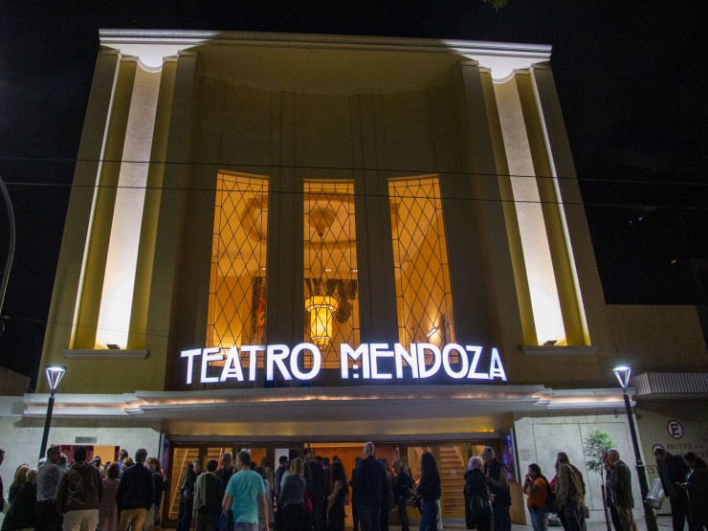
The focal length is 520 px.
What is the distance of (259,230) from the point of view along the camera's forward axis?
20.9 metres

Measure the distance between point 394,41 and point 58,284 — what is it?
1518 centimetres

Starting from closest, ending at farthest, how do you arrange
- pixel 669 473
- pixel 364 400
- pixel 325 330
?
pixel 669 473 → pixel 364 400 → pixel 325 330

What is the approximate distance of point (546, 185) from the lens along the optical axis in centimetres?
1968

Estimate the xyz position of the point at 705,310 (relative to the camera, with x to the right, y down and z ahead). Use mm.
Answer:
(11666, 1474, 18041)

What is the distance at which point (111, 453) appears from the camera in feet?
47.4

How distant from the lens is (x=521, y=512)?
15194mm

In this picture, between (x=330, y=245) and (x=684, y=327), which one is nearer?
(x=684, y=327)

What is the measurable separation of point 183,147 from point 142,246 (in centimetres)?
385

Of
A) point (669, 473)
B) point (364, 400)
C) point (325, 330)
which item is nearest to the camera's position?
point (669, 473)

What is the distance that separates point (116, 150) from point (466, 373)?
1424 centimetres

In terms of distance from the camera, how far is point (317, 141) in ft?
67.5

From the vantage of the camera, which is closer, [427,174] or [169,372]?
[169,372]

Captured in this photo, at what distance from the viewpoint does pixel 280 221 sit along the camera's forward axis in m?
19.0

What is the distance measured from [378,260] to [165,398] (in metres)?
8.56

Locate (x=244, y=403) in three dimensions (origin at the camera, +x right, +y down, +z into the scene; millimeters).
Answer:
(-2923, 3635, 13724)

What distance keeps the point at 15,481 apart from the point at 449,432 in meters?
11.5

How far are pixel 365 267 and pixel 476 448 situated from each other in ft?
22.5

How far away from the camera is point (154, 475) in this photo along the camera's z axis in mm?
10243

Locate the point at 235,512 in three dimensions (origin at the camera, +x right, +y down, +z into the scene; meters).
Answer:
(-1.46, 3.01, 6.37)

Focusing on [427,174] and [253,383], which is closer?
[253,383]

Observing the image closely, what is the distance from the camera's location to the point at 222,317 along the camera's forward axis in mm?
18987

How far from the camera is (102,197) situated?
1774 centimetres
